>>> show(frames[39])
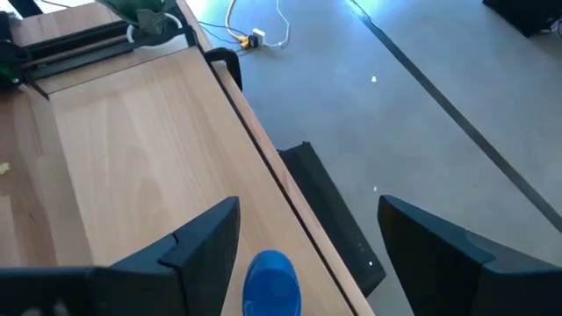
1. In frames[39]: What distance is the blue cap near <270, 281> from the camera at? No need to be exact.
0.2 metres.
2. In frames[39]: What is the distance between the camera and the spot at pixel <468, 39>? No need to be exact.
2.0 metres.
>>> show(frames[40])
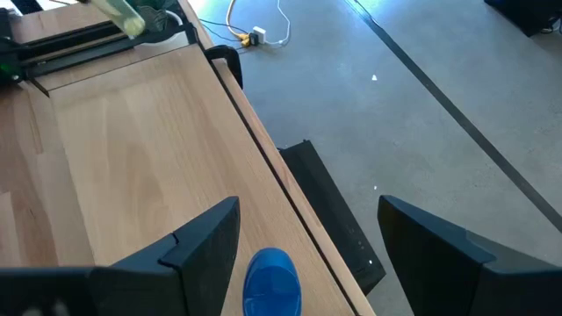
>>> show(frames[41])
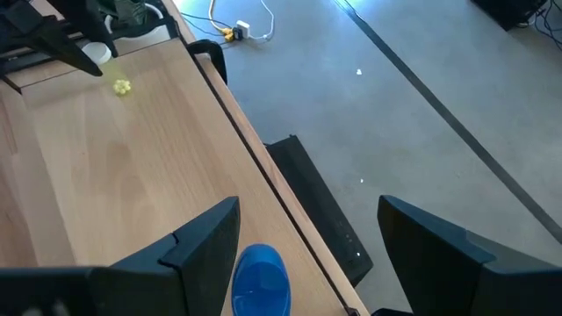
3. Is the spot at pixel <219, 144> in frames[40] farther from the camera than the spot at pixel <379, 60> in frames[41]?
No.
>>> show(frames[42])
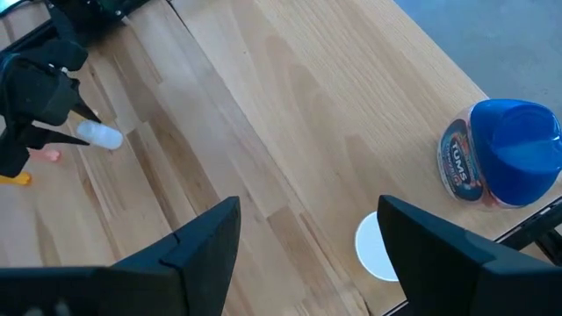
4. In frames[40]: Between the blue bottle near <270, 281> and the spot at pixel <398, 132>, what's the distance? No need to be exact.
1.6 metres.
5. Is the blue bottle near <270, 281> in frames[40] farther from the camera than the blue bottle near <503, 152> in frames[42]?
Yes.
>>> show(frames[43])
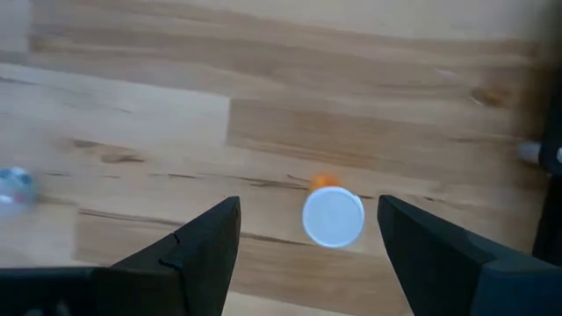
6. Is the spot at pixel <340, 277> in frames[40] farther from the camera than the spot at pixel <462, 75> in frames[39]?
No.
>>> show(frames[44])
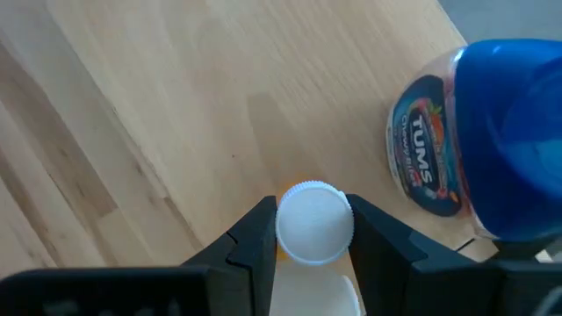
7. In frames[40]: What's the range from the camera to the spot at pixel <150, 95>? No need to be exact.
0.4 metres.
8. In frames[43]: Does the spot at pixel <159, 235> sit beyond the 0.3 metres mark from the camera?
No.
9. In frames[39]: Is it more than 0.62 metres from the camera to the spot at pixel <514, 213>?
Yes.
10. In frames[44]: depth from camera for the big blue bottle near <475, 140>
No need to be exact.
0.1 metres.
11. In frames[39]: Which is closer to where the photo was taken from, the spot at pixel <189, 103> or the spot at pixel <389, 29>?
The spot at pixel <189, 103>.
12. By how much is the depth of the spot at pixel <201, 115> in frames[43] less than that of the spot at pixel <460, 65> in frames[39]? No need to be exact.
1.7 metres.
